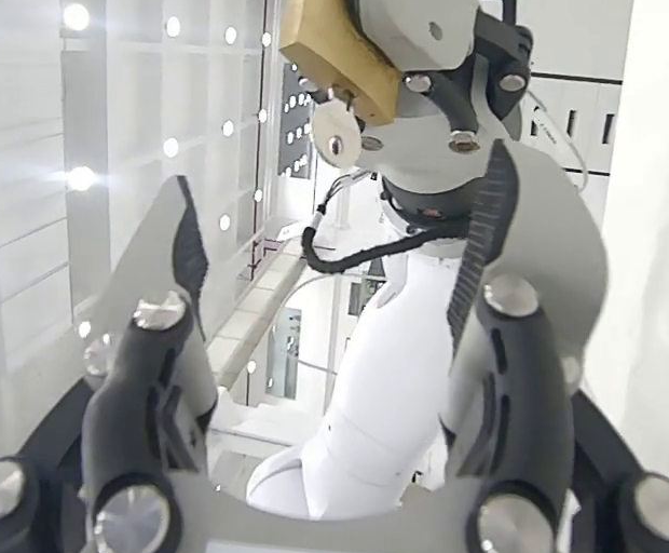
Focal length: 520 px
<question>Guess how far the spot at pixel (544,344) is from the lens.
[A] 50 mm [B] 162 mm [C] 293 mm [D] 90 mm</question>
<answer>D</answer>
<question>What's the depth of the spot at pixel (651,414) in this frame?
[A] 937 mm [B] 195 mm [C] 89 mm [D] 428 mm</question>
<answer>D</answer>
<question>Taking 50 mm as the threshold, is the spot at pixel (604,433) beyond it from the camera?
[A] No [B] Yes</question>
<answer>B</answer>
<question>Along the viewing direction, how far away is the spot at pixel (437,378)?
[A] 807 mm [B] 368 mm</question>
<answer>B</answer>
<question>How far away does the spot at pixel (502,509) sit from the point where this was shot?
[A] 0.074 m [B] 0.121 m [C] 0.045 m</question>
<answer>A</answer>
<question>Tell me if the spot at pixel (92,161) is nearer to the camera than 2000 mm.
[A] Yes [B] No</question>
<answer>B</answer>
